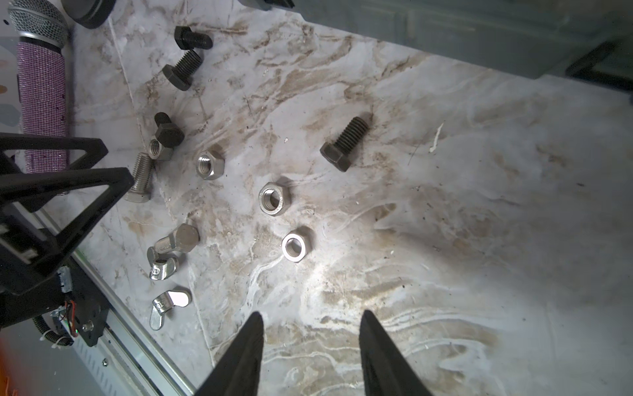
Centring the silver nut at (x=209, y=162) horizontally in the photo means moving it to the right.
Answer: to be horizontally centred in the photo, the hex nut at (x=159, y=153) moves right.
